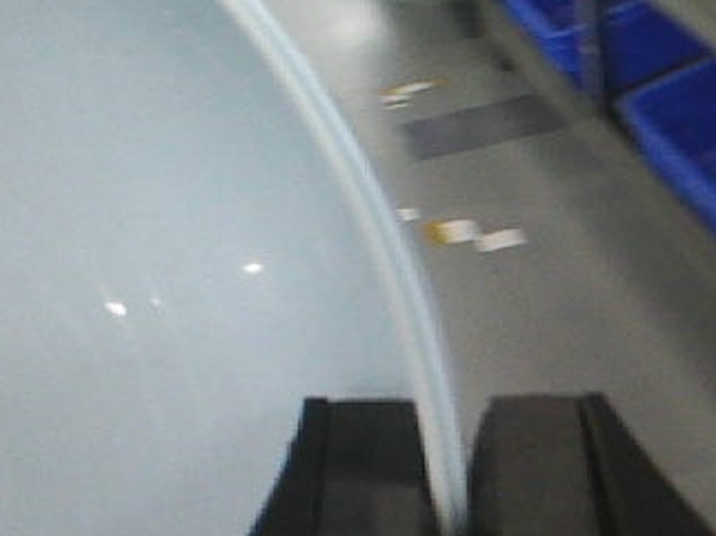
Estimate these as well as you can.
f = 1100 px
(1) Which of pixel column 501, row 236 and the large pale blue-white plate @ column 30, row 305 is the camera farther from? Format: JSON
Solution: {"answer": "pixel column 501, row 236"}
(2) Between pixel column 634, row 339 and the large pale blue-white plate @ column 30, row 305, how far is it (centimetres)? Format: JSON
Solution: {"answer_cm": 158.4}
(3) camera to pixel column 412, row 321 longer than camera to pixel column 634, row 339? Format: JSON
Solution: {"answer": false}
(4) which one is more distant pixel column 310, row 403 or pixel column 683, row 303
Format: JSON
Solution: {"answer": "pixel column 683, row 303"}
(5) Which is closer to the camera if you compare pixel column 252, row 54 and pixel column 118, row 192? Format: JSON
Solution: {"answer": "pixel column 252, row 54"}
